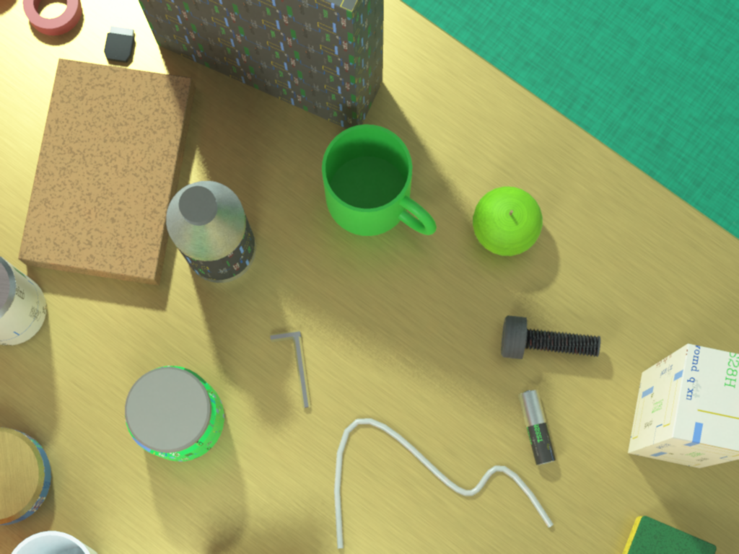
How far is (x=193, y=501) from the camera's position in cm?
129.0

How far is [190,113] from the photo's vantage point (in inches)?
53.07

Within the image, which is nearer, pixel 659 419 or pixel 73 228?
pixel 659 419

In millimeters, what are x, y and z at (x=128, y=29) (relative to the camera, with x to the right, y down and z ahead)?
(-227, -233, 1362)

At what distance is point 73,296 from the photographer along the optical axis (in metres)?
1.32

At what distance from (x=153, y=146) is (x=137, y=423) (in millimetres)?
264

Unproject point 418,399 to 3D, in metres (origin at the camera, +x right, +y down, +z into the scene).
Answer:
(0.044, 0.110, 1.306)

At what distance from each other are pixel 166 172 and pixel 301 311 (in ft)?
0.58

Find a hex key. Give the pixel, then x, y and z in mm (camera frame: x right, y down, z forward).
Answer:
[299,361], at (-64, 77, 1306)

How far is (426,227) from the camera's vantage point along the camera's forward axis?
4.149ft

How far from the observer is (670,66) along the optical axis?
1993 mm

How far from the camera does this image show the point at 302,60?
1.21 m

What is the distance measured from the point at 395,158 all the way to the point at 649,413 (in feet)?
1.05

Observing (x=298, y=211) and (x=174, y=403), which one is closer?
(x=174, y=403)

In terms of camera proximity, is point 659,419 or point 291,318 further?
point 291,318

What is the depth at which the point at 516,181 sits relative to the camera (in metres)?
1.34

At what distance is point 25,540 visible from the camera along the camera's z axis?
1181mm

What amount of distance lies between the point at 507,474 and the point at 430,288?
18.2 cm
